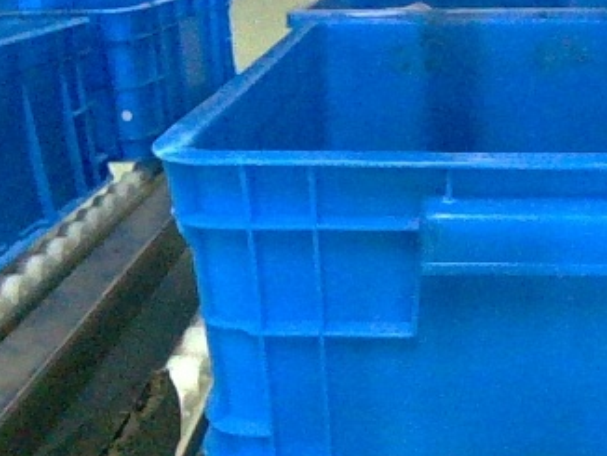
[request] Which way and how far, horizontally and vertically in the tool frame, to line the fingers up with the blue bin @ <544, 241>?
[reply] right 0.044 m, down 0.063 m
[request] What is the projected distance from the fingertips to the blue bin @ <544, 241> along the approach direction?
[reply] 0.163 m
